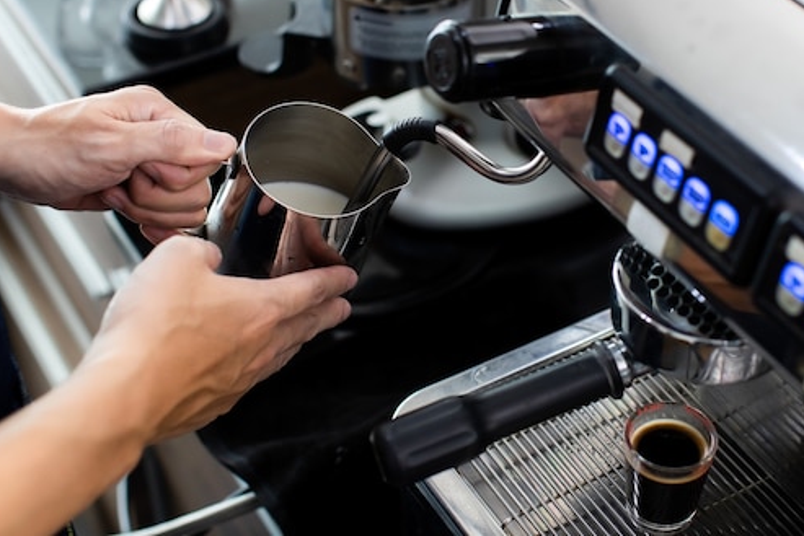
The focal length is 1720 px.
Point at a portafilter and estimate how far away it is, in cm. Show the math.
Position in the image: (579, 377)
Opposite edges: (380, 461), (713, 311)
Size in pixels = sqrt((713 - 380)^2 + (461 - 311)^2) = 365 px
Actual size ≈ 19.0 cm
Depth = focal length * actual size / size in pixels = 1720 * 19.0 / 365 = 89.5 cm
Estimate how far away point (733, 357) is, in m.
0.868
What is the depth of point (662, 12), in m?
0.818
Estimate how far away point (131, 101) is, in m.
1.023
